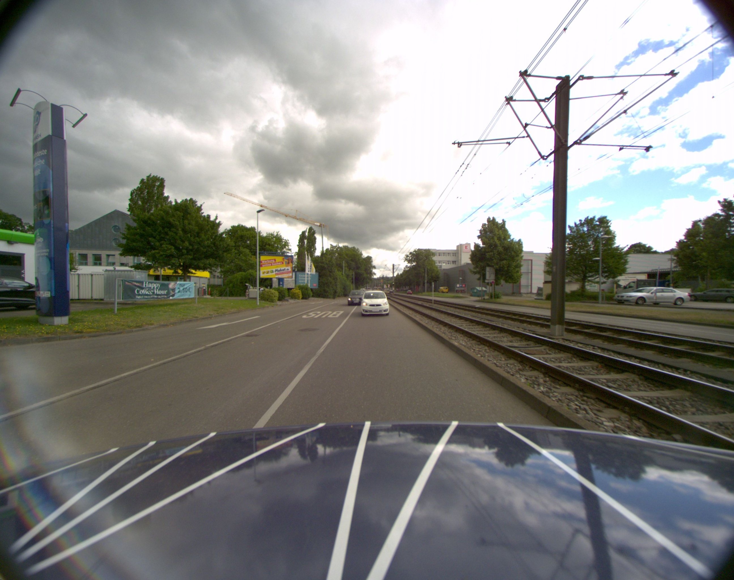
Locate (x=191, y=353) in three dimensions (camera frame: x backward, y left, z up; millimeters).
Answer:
(-7264, 5000, -1692)

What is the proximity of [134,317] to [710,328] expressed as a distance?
2596 centimetres

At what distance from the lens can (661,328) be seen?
11.2 meters

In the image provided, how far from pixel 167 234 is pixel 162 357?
15882mm

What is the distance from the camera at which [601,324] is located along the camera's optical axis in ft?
38.7

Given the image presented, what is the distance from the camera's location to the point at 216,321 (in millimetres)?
13719

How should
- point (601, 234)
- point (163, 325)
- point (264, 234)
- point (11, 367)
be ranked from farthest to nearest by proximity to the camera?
point (264, 234), point (601, 234), point (163, 325), point (11, 367)

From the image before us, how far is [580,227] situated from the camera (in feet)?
92.5

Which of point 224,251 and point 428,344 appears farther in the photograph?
point 224,251

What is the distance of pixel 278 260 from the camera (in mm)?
30255

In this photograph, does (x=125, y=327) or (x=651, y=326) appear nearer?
(x=125, y=327)

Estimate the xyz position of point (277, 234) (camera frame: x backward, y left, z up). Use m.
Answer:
(-68.14, 24.14, 15.42)

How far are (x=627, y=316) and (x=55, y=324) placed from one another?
2717 centimetres

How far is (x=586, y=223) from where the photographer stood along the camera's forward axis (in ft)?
87.5

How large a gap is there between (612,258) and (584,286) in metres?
3.67

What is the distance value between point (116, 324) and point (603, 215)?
3830 cm

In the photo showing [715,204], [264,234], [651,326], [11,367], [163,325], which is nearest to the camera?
[11,367]

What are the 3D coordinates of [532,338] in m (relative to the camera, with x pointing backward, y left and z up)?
(-7.97, -5.08, -1.42)

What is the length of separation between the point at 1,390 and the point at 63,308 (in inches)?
234

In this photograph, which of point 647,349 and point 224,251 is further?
point 224,251

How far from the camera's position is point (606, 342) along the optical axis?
7.03m

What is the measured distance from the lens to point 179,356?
6854 mm

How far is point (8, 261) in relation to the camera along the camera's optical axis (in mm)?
16564
